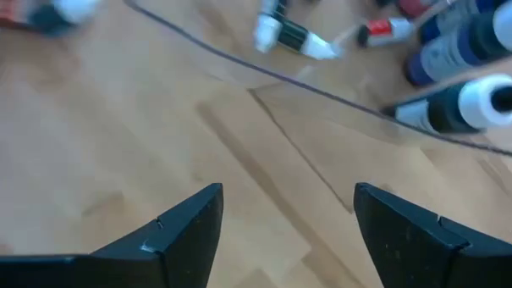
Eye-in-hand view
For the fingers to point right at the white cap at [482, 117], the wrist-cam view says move up.
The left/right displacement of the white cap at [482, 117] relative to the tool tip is 10 centimetres right.
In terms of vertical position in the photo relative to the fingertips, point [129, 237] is further down.
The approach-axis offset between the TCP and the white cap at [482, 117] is 5 centimetres.
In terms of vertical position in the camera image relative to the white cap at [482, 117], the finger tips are further down.
